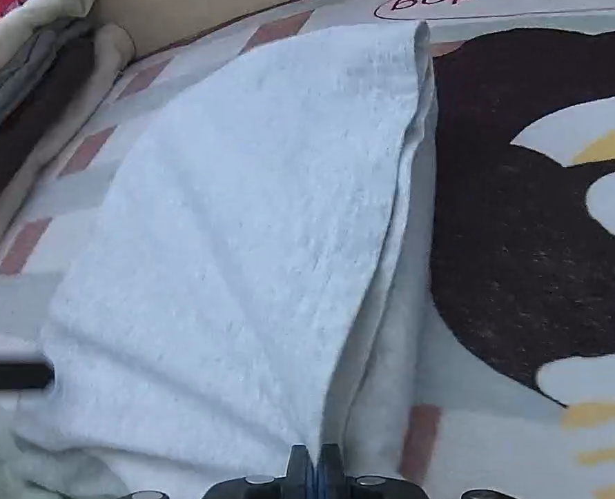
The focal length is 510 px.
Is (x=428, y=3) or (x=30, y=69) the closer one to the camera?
(x=428, y=3)

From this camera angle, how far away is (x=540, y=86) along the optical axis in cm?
26.8

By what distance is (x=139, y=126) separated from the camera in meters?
0.500

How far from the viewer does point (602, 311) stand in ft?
0.557

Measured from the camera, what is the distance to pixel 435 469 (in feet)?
0.533

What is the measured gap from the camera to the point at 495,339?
0.604 ft

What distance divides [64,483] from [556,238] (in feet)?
0.837

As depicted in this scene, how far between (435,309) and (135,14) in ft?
1.930

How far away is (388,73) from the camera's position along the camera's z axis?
20.7 cm

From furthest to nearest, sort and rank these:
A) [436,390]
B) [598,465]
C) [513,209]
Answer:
[513,209] > [436,390] > [598,465]

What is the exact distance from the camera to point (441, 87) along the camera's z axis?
1.007 feet

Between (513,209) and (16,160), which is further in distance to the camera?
(16,160)

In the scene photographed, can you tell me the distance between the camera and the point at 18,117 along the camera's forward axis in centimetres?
52.5

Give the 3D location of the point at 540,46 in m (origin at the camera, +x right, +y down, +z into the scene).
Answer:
(0.146, -0.135, 0.293)

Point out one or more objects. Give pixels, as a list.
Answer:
- pale blue towel (239, 223)

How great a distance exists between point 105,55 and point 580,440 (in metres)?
0.679

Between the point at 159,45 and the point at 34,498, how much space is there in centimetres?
58.3

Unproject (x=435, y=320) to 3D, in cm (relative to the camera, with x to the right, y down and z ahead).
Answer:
(5.1, 2.7, 20.2)
